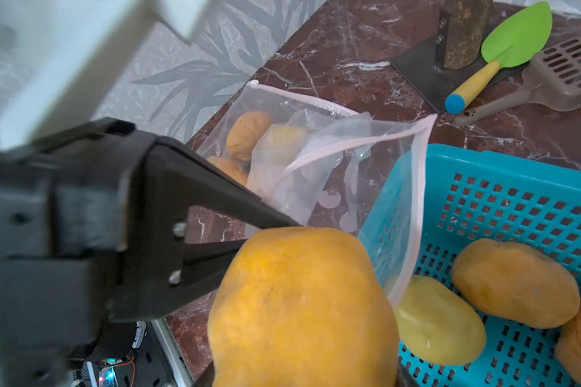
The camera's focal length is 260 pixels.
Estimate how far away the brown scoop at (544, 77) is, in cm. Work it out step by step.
Real size ≈ 7.6 cm
Opposite edges: (536, 54), (557, 110)
Size in pixels = √((557 - 536)² + (110 - 54)²) = 60 px
Depth = focal length × real size / size in pixels = 260 × 7.6 / 60 = 32.9 cm
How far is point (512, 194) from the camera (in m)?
0.221
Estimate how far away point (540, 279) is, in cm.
20.9
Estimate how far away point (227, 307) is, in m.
0.078
